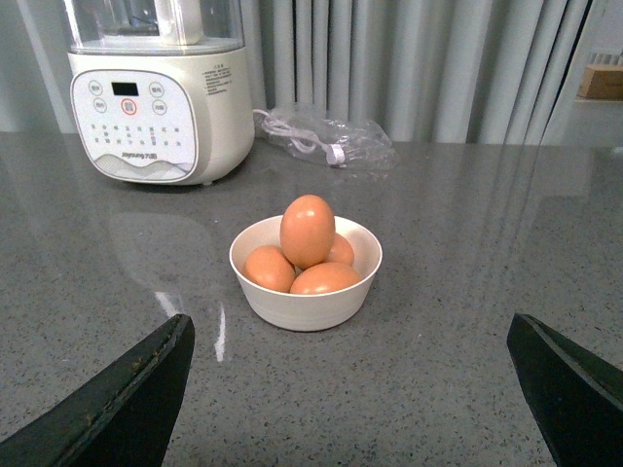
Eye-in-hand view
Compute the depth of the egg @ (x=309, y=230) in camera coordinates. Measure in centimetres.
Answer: around 28.4 centimetres
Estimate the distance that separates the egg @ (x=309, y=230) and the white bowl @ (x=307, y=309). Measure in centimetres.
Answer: around 5.8 centimetres
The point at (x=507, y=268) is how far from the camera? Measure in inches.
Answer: around 14.4 inches
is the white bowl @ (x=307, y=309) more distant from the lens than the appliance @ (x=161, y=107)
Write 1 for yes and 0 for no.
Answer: 0
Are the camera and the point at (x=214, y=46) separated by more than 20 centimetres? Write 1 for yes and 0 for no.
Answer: 1
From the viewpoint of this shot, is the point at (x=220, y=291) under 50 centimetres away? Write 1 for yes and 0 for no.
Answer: 1
